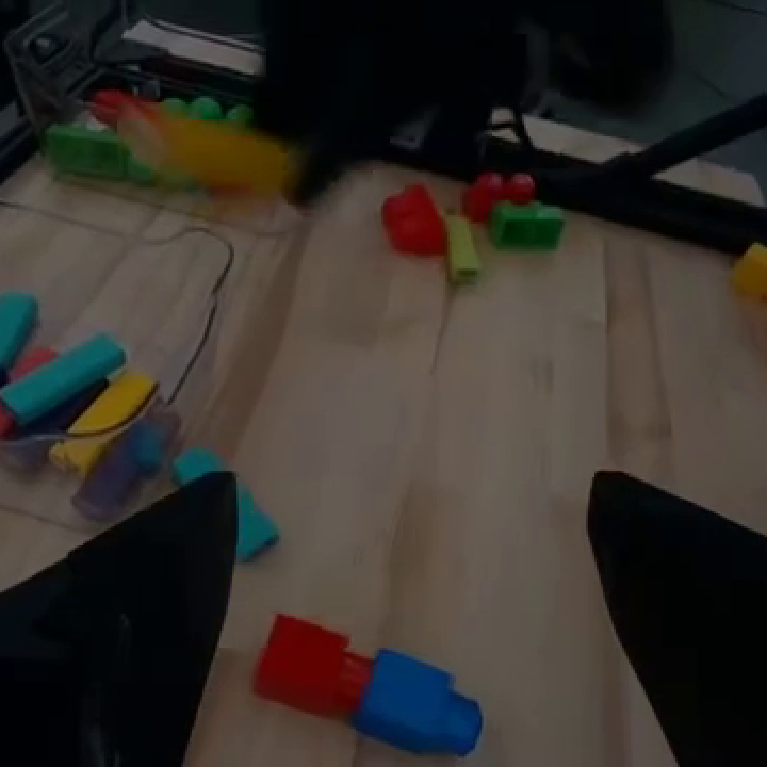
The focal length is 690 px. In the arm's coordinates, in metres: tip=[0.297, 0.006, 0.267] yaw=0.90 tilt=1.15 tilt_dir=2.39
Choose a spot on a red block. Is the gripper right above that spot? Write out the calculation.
Red block: pixel (309, 674)
Going straight down, the gripper lands: below the image
Error right in the image ≈ 0.005 m
Error up in the image ≈ 0.072 m
Image right, in the arm's axes = (cos(yaw), sin(yaw)) = (cos(0.90), sin(0.90)) = (0.622, 0.783)
Image up, in the arm's axes = (-sin(yaw), cos(yaw)) = (-0.783, 0.622)
Move = error right * image right + error up * image up = 0.005 * (0.622, 0.783) + 0.072 * (-0.783, 0.622) = (-0.053, 0.049) m
Goal = tip + move = (0.297, 0.006) + (-0.053, 0.049) = (0.244, 0.055) m
Length of the move = sqrt((-0.053)^2 + 0.049^2) = 0.072 m
Lined up (within 0.02 m)? 0.072 >= 0.02, so no
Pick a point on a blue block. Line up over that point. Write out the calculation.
Blue block: pixel (414, 712)
Going straight down, the gripper lands: below the image
Error right in the image ≈ 0.056 m
Error up in the image ≈ 0.058 m
Image right, in the arm's axes = (cos(yaw), sin(yaw)) = (cos(0.90), sin(0.90)) = (0.622, 0.783)
Image up, in the arm's axes = (-sin(yaw), cos(yaw)) = (-0.783, 0.622)
Move = error right * image right + error up * image up = 0.056 * (0.622, 0.783) + 0.058 * (-0.783, 0.622) = (-0.011, 0.080) m
Goal = tip + move = (0.297, 0.006) + (-0.011, 0.080) = (0.286, 0.086) m
Length of the move = sqrt((-0.011)^2 + 0.080^2) = 0.081 m
Lined up to begin with (within 0.02 m)? 0.081 >= 0.02, so no
